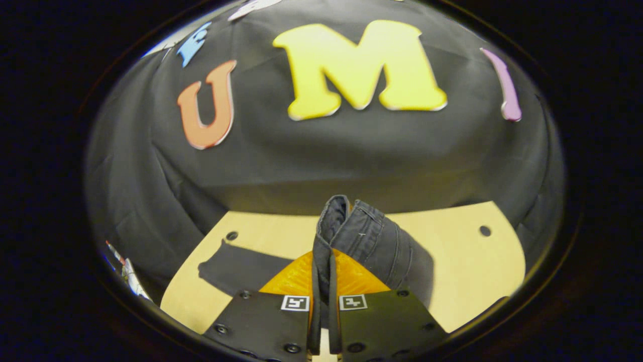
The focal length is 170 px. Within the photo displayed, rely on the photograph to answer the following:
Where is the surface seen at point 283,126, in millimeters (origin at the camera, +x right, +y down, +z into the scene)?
(-103, -175, 396)

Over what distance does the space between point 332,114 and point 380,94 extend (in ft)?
0.415

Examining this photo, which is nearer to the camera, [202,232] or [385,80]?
[385,80]

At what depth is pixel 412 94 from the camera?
0.270 meters

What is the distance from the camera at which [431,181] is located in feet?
1.321

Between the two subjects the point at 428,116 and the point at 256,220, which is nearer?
the point at 428,116

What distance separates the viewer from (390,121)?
0.325m

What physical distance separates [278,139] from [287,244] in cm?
37.1

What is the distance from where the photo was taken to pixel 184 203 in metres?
0.545

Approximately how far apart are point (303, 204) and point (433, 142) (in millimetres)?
463

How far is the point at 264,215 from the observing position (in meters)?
0.645

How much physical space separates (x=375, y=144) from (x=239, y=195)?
51.7 cm

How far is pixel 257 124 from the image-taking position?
16.00 inches

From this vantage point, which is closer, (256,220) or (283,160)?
(283,160)

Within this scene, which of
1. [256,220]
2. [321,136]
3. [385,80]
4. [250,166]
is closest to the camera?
[385,80]

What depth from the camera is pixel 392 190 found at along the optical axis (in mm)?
452

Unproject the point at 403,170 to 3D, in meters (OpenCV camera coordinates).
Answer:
(0.221, -0.044, 0.398)

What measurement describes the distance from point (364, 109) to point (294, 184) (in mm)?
324

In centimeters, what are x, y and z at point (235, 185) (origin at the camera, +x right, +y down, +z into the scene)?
(-32.2, 0.1, 53.7)

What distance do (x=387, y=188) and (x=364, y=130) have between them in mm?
206

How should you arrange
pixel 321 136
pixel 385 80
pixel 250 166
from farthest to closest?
pixel 250 166, pixel 321 136, pixel 385 80

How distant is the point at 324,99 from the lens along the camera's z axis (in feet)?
1.091

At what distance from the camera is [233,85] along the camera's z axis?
0.334 meters
